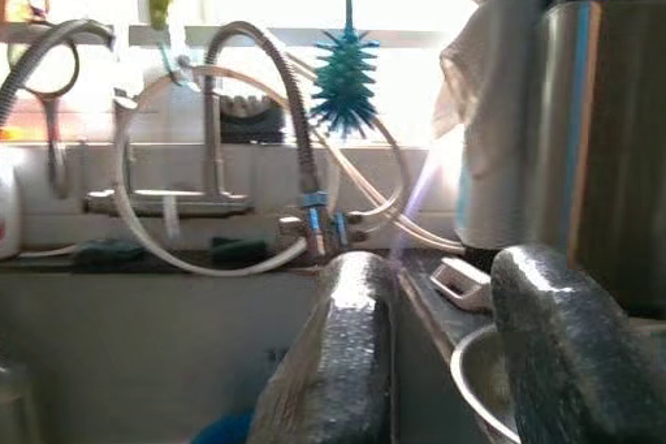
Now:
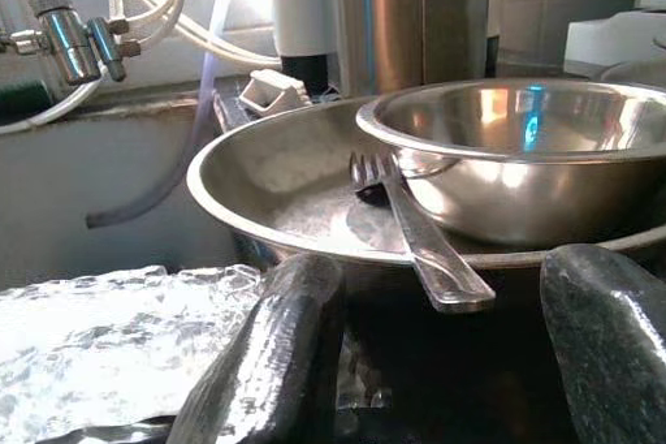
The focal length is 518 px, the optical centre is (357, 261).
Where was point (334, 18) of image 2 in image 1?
[530, 230]
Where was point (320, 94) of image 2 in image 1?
hidden
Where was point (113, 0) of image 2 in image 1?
[331, 182]
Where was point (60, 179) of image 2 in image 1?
[258, 317]
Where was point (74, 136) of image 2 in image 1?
[279, 284]
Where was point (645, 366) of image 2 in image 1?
on the gripper
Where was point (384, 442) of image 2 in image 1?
out of view
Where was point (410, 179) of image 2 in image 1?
hidden
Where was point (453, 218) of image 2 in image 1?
out of view
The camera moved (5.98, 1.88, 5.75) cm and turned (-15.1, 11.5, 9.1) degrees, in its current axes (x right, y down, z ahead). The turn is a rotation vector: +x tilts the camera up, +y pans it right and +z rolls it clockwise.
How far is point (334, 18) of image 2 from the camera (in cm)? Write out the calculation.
Same point in image 1: (530, 230)
Lens distortion: small
Corrected for the turn = (530, 230) rotated by (15.1, -11.5, -9.1) degrees = (409, 73)
Disparity in x = 409 - 334 = 75 px
Pixels from centre = 409 - 357 = 52 px
Depth = (focal length * move right - pixels from centre * move ahead) / disparity = (518 * 5.98 - 52 * 5.75) / 75 = (3097.64 - 299) / 75 = 2798.64 / 75 = 37.3 cm
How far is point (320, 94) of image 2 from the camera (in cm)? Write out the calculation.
Same point in image 1: hidden, so can't triangulate
Depth by eye ~ 42.5 cm
